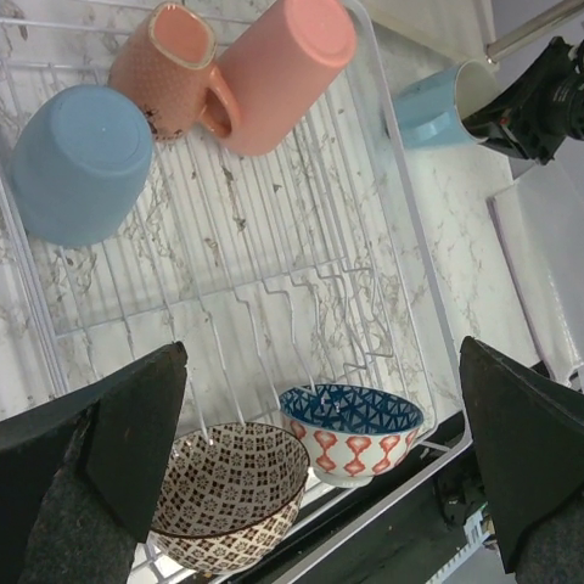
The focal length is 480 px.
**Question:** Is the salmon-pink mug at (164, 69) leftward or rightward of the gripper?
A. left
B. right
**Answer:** A.

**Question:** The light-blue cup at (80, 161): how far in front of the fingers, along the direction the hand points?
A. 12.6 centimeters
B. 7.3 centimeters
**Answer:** A.

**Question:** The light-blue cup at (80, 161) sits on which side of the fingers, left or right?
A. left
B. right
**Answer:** A.

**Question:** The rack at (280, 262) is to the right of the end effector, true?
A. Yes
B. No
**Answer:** B.

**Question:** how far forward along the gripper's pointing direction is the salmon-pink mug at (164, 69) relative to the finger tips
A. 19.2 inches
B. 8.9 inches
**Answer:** B.

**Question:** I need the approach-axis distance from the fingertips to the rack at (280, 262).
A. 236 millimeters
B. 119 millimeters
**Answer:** A.

